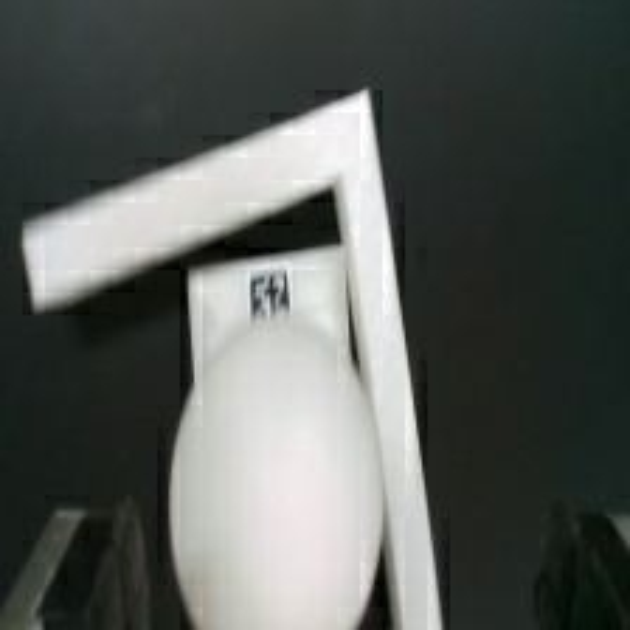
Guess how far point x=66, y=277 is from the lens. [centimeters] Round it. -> 21
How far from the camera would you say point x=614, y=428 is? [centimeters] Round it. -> 27
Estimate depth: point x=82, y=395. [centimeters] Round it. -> 24
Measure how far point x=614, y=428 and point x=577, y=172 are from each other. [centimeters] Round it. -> 9
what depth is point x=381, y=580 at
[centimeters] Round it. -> 26
